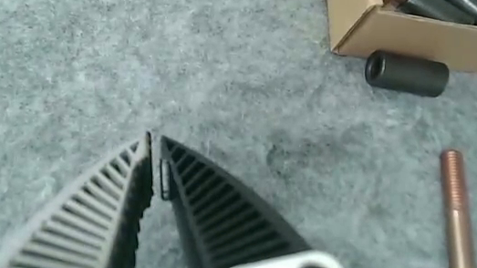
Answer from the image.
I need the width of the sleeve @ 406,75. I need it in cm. 1.7 cm
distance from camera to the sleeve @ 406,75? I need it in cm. 19.1 cm
